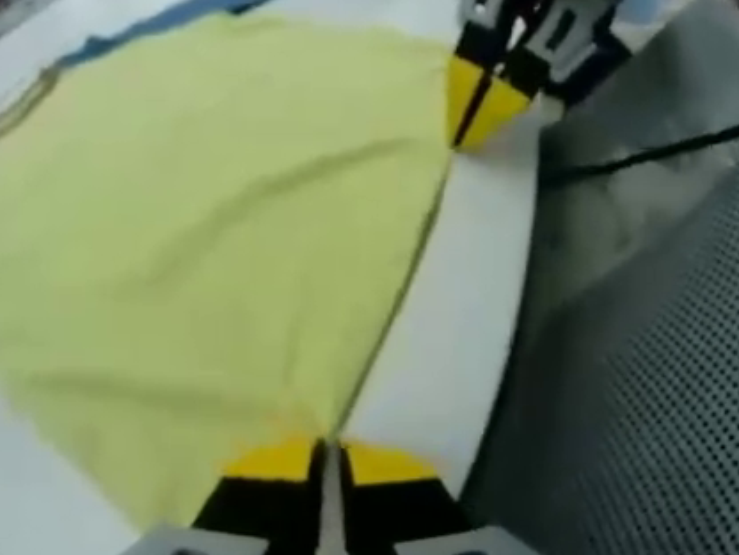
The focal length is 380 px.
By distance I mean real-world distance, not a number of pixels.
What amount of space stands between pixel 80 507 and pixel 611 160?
0.980 feet

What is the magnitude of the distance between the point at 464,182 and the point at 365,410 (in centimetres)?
12.5

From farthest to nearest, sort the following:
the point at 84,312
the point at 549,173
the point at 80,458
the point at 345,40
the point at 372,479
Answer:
the point at 345,40
the point at 549,173
the point at 84,312
the point at 80,458
the point at 372,479

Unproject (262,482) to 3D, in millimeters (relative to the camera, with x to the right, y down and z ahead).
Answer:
(-24, 48, 76)

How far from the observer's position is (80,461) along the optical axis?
10.4 centimetres

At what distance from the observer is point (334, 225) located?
16.8cm

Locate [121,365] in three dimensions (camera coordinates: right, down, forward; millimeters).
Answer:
(-98, 36, 125)

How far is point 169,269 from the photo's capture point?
149mm

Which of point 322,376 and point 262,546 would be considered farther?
point 322,376

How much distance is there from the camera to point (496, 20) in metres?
0.153

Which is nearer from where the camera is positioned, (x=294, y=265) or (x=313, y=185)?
(x=294, y=265)

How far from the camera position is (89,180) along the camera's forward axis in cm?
17.4

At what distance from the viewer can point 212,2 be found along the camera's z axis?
1.082 ft

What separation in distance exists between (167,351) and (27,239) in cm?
12.8

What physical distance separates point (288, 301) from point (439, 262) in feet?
0.219

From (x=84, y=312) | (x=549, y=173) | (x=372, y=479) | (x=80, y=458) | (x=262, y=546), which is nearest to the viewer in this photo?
(x=262, y=546)

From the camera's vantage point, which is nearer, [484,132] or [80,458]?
[80,458]

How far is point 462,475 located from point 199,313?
11.9 centimetres

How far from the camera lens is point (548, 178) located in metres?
0.209

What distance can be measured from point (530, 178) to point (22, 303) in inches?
11.14

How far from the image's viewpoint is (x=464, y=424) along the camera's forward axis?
129 millimetres

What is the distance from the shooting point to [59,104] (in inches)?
8.83

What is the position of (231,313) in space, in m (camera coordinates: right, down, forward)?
(-0.054, 0.014, 0.142)
